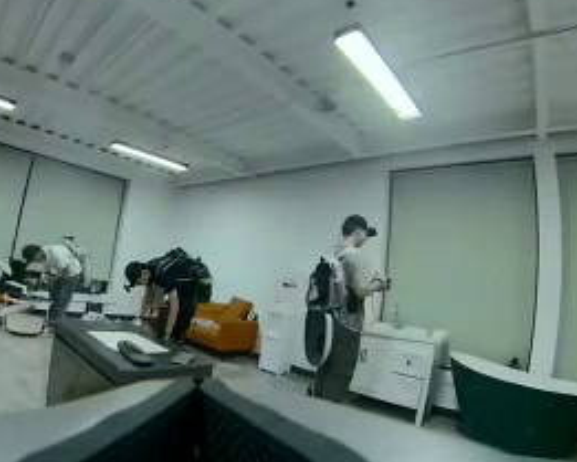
The range from the camera to point (266, 295) is 4.47 m.
Depth-wise, of point (330, 21) and point (416, 401), the nearer is point (330, 21).
The segment joining point (416, 401) and point (40, 352) has a length of 3.56 m.
